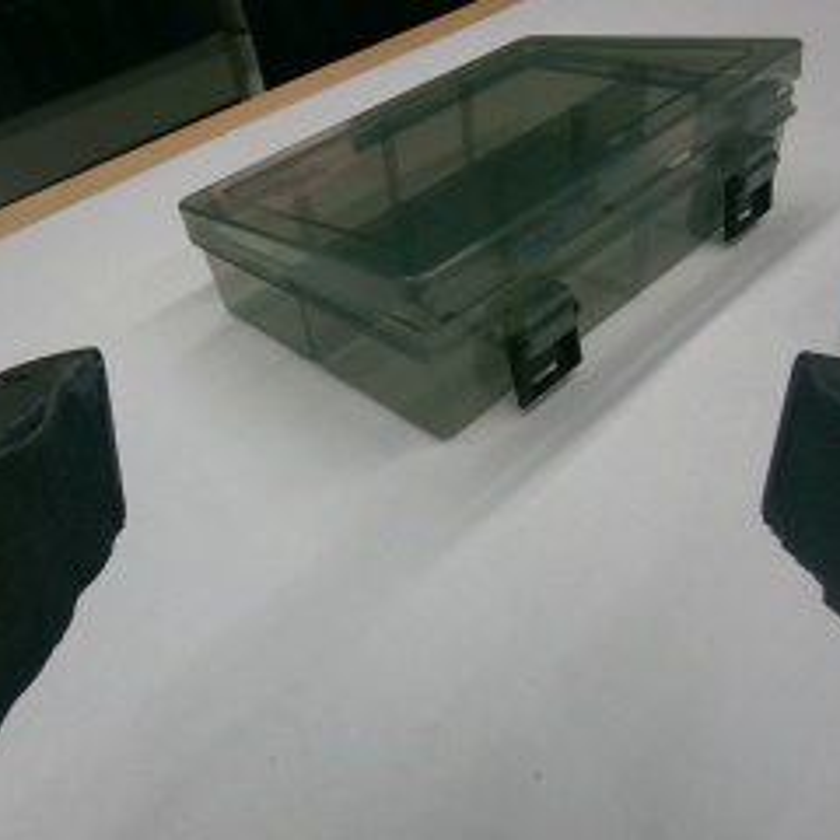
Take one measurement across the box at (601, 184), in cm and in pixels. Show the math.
Actual size: about 20.7 cm
Endpoints: (277, 338), (789, 95)
Size in pixels = sqrt((789 - 277)^2 + (338 - 95)^2) = 567 px
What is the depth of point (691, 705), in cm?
15.6
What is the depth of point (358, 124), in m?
0.32
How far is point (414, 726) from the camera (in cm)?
16.2
